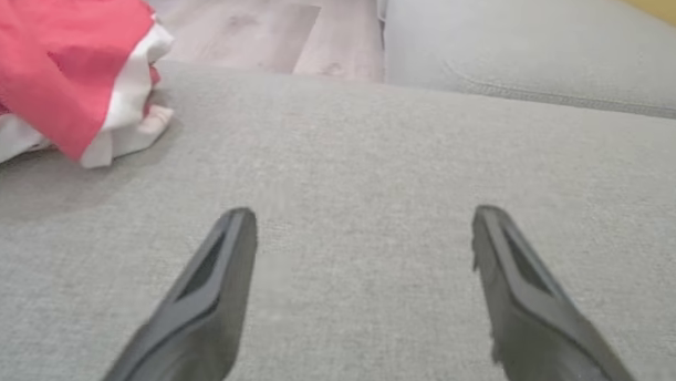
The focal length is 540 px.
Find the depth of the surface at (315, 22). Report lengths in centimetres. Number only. 215.0
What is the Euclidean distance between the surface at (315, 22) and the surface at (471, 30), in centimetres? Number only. 144.3
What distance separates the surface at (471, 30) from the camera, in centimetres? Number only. 80.3
